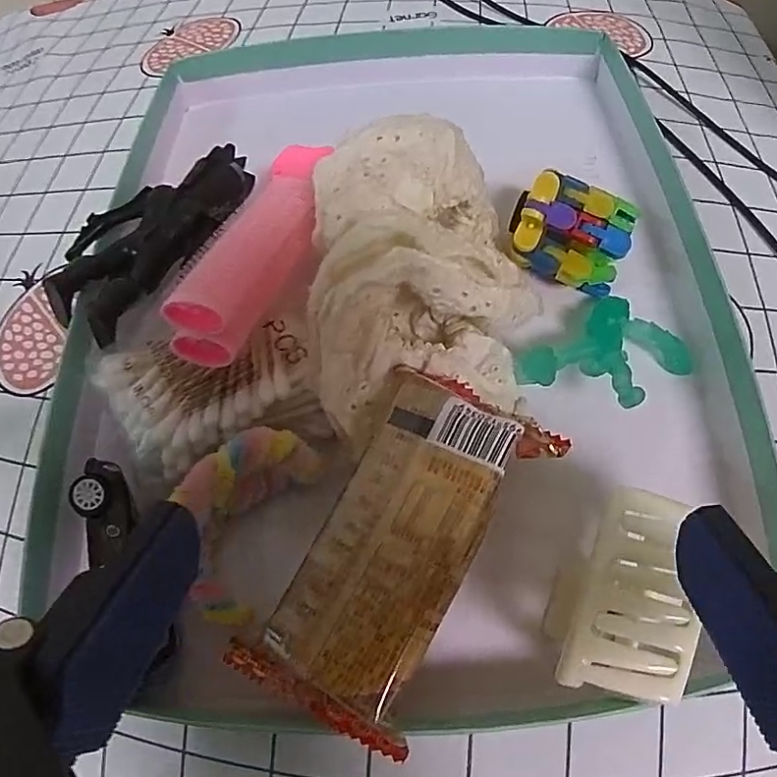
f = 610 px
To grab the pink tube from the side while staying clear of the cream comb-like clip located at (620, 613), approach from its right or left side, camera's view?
left
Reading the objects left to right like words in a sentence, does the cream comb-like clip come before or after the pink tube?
after
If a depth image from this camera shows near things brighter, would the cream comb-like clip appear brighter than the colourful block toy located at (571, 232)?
yes
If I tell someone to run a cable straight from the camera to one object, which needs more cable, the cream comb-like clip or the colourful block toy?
the colourful block toy
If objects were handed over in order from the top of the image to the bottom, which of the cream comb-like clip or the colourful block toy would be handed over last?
the cream comb-like clip
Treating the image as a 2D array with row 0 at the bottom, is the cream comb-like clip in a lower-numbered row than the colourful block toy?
yes
